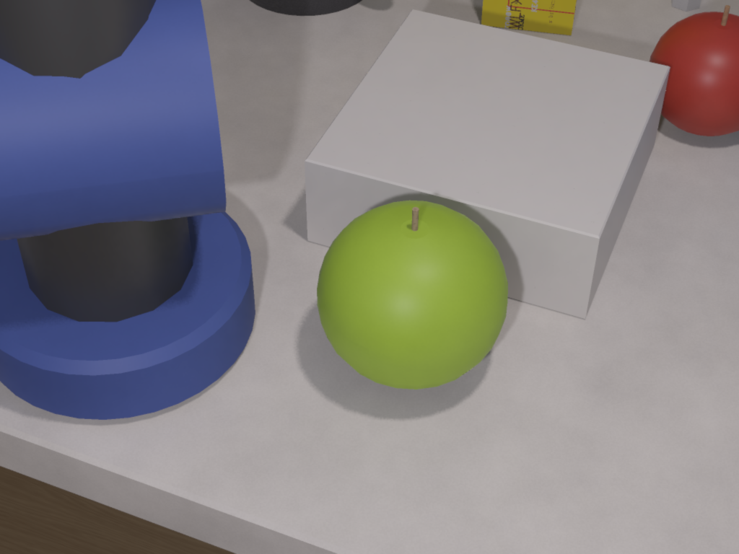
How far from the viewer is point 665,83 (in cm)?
61.0

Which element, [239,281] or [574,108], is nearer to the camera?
[239,281]

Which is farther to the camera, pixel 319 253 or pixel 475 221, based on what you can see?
pixel 319 253

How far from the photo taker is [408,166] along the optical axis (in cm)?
55.3

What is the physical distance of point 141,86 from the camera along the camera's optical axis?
0.432m

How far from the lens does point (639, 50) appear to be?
2.313 feet

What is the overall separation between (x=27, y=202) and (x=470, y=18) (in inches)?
14.13

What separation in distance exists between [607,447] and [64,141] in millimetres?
241

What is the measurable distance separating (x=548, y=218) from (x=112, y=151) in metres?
0.189

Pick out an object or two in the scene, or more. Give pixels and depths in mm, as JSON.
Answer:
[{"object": "box", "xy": [496, 147], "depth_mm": 562}]

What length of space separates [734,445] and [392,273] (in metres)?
0.156

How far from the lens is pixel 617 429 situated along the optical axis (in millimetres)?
510

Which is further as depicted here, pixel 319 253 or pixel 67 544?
pixel 67 544

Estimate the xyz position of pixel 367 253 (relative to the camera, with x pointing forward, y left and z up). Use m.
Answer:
(0.486, 0.001, 0.009)

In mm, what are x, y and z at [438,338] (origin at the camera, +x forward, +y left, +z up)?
(480, -26, -24)

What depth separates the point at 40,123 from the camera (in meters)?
0.428

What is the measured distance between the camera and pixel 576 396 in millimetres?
522

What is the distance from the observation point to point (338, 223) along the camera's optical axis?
574 millimetres
